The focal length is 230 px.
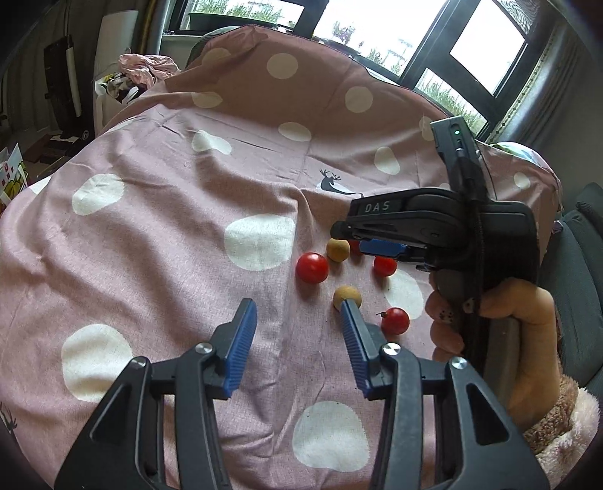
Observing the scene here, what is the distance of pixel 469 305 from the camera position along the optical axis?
0.096m

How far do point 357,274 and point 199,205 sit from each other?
18.0cm

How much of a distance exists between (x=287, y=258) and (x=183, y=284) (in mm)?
85

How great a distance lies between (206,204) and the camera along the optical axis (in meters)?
0.215

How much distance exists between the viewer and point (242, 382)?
121 mm

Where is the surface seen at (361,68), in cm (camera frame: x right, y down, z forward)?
(13.4, -40.2, 39.5)

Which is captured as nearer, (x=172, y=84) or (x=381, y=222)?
(x=381, y=222)

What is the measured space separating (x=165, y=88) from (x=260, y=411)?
52.8cm

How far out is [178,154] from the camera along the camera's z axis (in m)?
0.255

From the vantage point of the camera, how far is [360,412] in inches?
5.92

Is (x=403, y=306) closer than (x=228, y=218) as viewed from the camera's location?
No

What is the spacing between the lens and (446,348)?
0.103m

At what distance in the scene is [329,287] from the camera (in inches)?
8.87

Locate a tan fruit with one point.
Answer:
[346, 294]

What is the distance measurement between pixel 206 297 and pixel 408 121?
558mm

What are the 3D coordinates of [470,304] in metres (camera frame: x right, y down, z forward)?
(0.089, 0.031, 0.096)

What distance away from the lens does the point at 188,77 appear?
337mm

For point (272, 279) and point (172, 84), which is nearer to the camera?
point (272, 279)
